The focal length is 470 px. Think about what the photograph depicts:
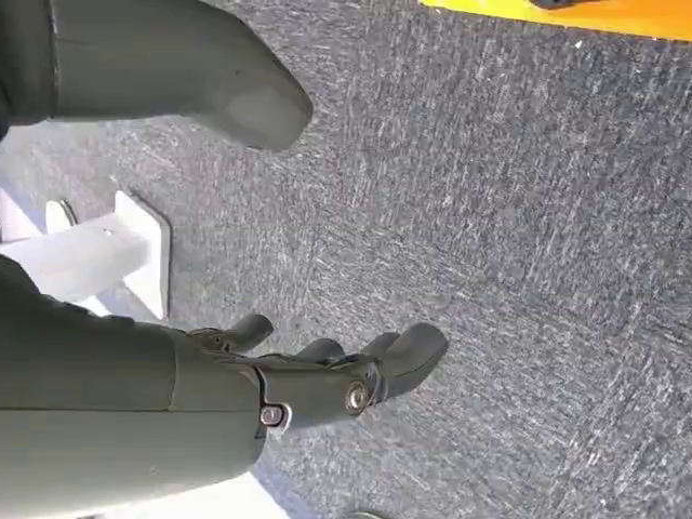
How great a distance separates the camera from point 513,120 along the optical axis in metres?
0.502

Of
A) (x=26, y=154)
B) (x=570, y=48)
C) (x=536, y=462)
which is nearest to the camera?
(x=570, y=48)

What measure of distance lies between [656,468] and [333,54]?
2.012ft

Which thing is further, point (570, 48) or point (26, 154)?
point (26, 154)

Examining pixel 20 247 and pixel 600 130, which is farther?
pixel 20 247

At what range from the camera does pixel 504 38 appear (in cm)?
48.8

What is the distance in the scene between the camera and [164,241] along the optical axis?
1.044 metres

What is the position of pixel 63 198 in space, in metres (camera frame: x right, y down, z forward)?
(-0.932, -0.202, 1.476)

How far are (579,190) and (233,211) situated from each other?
594 millimetres

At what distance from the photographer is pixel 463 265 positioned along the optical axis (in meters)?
0.582

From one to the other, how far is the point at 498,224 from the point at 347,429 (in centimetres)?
45.5

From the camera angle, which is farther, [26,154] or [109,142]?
[26,154]

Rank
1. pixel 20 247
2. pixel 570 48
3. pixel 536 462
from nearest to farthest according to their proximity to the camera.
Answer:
pixel 570 48 → pixel 536 462 → pixel 20 247

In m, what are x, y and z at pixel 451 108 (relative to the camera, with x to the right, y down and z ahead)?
(0.119, -0.173, 0.544)

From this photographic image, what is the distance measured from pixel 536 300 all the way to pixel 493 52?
0.270 m

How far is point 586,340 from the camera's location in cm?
50.7

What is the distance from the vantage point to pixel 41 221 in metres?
1.699

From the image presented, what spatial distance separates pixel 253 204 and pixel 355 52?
328 millimetres

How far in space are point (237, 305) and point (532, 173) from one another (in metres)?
0.630

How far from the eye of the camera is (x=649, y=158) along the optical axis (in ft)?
1.425

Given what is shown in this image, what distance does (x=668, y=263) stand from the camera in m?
0.444

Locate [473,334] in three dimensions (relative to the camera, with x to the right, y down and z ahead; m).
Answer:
(0.158, 0.094, 0.596)

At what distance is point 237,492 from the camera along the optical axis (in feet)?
3.410
